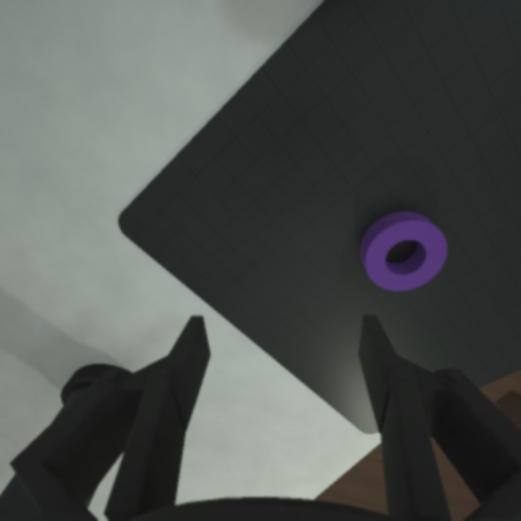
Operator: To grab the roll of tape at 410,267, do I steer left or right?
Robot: right
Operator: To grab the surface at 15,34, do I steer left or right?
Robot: left
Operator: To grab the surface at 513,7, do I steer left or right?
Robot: right
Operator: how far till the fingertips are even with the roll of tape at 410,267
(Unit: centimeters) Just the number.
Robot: 12.5
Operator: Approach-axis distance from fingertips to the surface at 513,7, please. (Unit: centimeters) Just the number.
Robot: 13.8
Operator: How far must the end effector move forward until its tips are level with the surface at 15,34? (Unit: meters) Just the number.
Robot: 0.135
